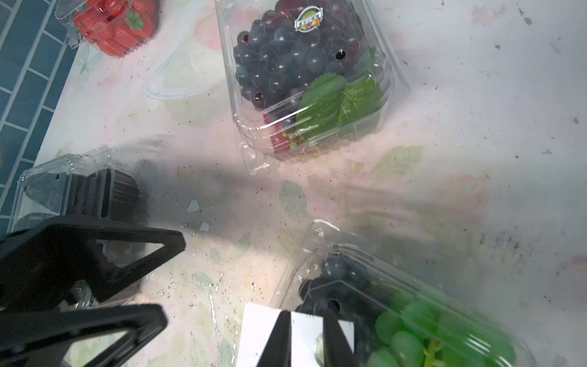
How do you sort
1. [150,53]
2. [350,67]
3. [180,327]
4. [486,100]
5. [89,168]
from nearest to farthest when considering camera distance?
[350,67] → [486,100] → [180,327] → [89,168] → [150,53]

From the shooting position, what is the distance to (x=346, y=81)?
0.171 meters

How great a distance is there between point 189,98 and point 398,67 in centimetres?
31.0

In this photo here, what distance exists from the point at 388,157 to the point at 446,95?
8.1 cm

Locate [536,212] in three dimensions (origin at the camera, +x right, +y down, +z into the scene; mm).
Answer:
(200, 23, 170)

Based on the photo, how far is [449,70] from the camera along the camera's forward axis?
225 mm

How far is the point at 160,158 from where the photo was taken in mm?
357

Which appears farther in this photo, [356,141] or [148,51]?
[148,51]

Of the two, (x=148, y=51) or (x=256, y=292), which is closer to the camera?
(x=256, y=292)

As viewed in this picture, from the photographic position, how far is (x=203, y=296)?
0.876ft

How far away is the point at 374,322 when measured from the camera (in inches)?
5.52

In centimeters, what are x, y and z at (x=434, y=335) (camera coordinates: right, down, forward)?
(8.3, 8.3, 12.1)

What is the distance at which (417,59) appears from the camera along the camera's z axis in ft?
0.790

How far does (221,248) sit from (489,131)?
308 millimetres

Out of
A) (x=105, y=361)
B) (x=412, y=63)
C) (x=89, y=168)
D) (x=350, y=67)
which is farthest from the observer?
(x=89, y=168)

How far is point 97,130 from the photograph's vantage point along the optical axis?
445 millimetres

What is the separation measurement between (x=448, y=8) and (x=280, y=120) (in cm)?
22.8

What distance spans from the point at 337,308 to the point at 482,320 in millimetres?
125

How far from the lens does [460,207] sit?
7.53 inches

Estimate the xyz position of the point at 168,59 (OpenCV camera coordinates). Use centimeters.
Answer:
(-22.3, -20.7, 41.2)

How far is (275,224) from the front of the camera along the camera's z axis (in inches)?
10.01

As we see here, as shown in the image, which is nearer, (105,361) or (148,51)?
(105,361)

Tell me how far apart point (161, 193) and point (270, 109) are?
0.786 ft
